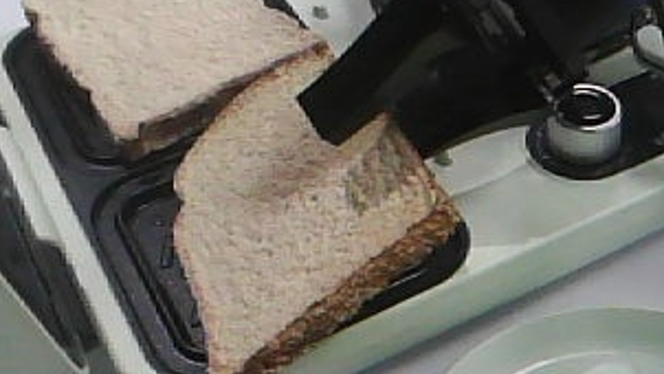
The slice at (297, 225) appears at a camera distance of 40.5 cm.
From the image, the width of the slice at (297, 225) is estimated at 9.9 cm.
